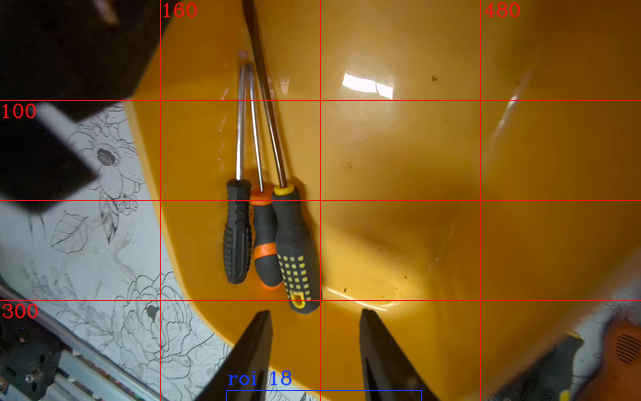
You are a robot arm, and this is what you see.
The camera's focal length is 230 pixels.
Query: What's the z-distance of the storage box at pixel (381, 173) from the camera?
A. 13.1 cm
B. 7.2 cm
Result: A.
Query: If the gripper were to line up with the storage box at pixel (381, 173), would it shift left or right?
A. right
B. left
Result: A.
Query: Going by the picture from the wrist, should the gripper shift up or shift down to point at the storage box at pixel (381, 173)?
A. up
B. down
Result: A.
